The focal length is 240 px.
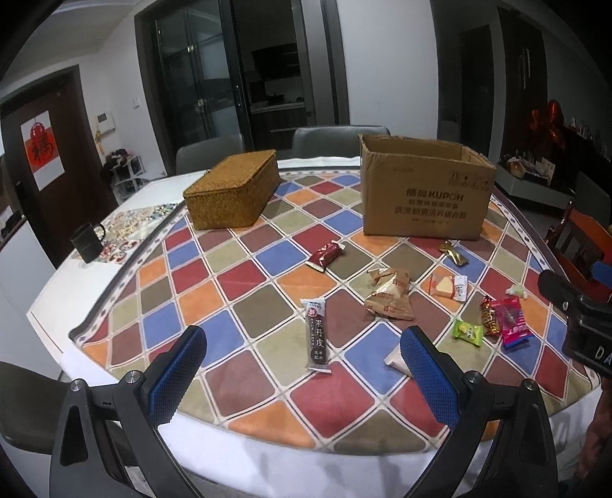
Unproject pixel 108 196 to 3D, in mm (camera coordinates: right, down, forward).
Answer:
(-1841, -604, 1589)

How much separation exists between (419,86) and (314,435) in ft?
5.475

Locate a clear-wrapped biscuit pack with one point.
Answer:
(447, 286)

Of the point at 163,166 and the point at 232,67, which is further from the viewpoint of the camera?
the point at 163,166

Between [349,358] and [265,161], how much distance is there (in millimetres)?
472

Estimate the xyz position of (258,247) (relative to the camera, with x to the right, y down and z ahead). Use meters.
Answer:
(-0.081, -0.023, 0.421)

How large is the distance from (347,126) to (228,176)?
54.7 centimetres

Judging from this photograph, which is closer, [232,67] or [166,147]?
[232,67]

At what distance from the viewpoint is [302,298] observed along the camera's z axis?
0.321 m

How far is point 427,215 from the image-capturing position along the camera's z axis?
0.355m

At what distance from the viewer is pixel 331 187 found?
1.914 ft

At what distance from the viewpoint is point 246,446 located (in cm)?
17.8

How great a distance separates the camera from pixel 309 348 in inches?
9.57

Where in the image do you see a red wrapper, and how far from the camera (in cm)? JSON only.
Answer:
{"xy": [326, 255], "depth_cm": 36.0}

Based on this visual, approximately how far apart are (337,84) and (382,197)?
1270mm

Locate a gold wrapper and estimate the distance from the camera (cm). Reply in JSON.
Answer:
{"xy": [454, 253], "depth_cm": 33.6}

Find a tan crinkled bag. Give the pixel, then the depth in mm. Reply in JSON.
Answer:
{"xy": [389, 297], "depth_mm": 269}

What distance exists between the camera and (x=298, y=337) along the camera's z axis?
276 millimetres

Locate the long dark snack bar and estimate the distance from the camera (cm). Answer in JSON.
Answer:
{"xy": [317, 335], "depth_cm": 25.7}

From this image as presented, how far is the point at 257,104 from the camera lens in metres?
3.191

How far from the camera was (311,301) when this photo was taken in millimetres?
297

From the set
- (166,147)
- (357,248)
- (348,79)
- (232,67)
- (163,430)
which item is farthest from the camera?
(166,147)

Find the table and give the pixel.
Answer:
[50, 302]
